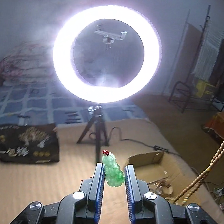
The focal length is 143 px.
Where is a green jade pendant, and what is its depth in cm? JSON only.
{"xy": [112, 175], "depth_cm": 11.7}
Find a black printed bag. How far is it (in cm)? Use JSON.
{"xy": [25, 144], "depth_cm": 37.5}
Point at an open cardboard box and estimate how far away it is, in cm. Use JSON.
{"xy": [148, 158], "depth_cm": 49.0}
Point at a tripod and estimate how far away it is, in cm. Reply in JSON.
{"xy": [97, 129], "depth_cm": 43.6}
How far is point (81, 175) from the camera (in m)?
0.43
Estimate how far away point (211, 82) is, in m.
1.91
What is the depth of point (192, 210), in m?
0.06
